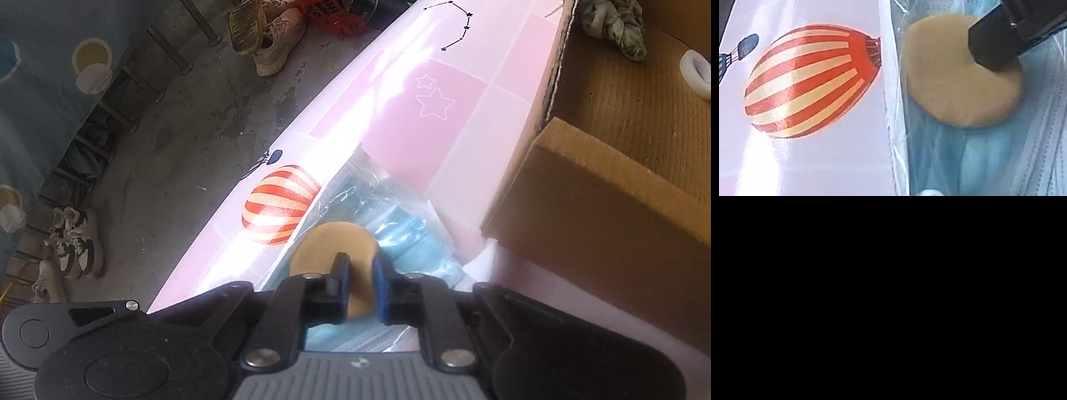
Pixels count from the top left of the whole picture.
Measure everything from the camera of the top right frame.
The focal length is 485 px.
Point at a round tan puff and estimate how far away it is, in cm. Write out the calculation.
Pixel: (941, 80)
Opposite edges: (910, 23), (1003, 120)
Apparent size = √((1003 − 910)² + (120 − 23)²) = 134 px
True size ≈ 5.2 cm
Distance = focal length × true size / apparent size = 485 × 5.2 / 134 = 18.8 cm
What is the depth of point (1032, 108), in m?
0.191
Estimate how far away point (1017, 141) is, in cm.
18.4
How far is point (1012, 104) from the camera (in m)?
0.184
